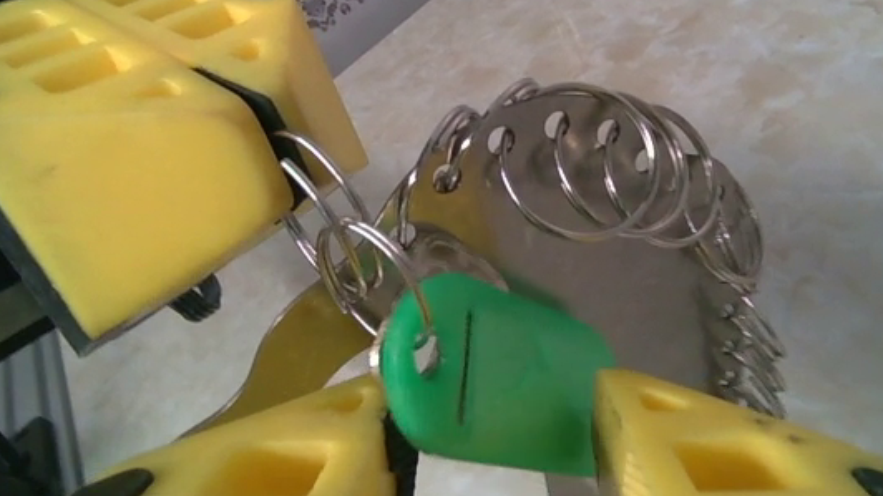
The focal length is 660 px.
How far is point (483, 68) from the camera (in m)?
0.626
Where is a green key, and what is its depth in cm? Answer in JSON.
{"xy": [505, 395], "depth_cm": 8.6}
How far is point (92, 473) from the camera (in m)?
0.445
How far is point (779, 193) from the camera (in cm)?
36.8
